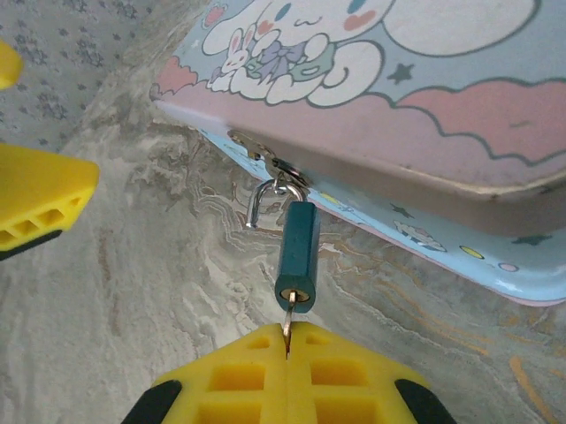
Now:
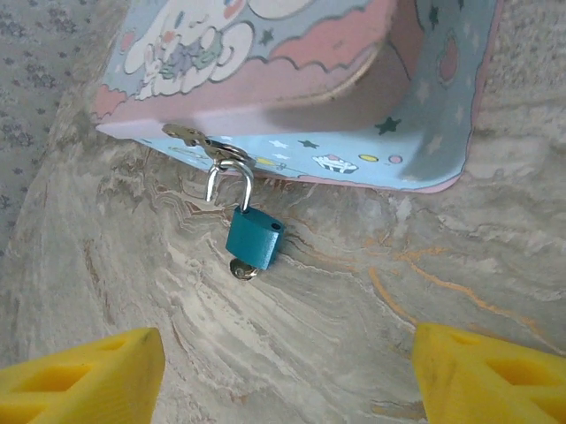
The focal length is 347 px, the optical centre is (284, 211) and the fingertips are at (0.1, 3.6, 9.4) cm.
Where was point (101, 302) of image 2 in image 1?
[108, 305]
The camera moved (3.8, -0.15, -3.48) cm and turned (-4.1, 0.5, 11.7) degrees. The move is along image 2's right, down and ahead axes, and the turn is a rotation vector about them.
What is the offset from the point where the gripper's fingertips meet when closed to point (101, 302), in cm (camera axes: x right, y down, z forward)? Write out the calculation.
Same point in image 1: (108, 305)
Lens distortion: small
With the camera's turn undone = (108, 305) rotated by (4.1, -0.5, -11.7) degrees = (128, 313)
Disparity in x = 128 - 101 = 27 px
Pixels from centre = 128 - 284 = -156 px
Depth = (focal length * move right - pixels from centre * move ahead) / disparity = (347 * 3.8 - (-156) * (-3.48)) / 27 = (1318.6 - 542.88) / 27 = 775.72 / 27 = 28.7 cm
Right of the camera ~ -15.3 cm
Down from the camera ~ 7.7 cm
From the fingertips = (right, down, depth) - fingertips = (-15.3, 7.7, 28.7) - (0.1, 3.6, 9.4) = (-15.4, 4.1, 19.3) cm
Between the fingers? no
